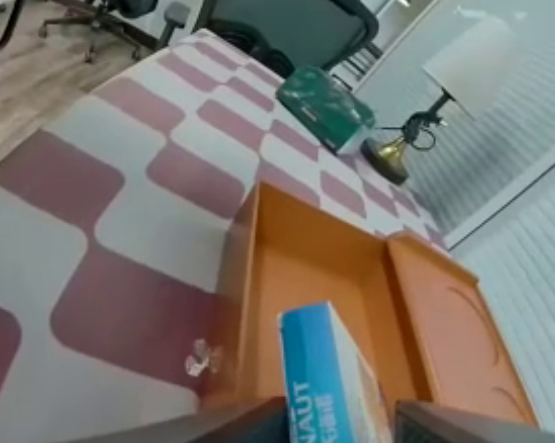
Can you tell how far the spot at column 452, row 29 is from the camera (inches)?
about 36 in
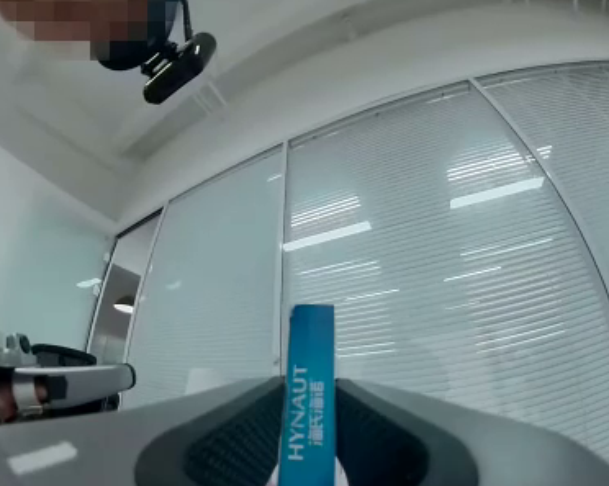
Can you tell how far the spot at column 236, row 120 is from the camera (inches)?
about 78 in
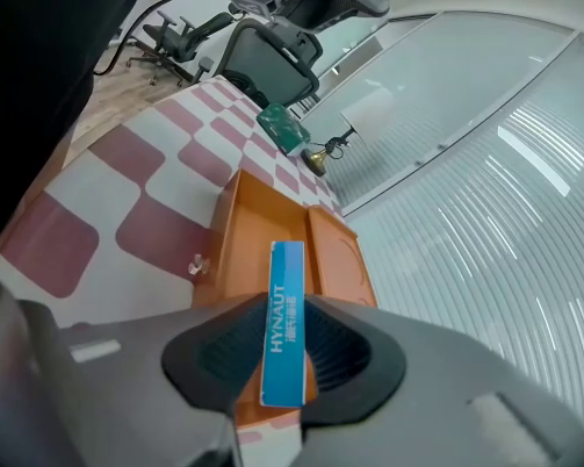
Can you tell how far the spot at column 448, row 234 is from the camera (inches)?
about 15 in
